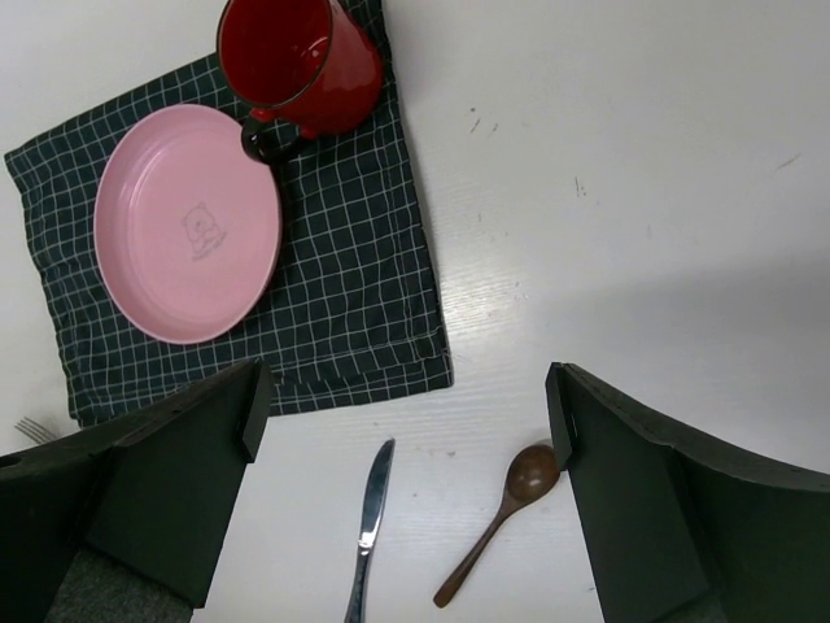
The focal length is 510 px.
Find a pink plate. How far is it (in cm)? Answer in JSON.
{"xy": [188, 223], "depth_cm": 44.4}
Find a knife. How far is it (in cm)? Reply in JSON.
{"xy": [379, 474], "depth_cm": 40.5}
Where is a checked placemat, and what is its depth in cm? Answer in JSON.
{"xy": [346, 325], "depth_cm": 39.9}
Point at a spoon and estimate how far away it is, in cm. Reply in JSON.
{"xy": [534, 470], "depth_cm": 34.4}
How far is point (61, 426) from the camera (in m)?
0.52
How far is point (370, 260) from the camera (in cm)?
39.2
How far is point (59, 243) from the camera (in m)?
0.49
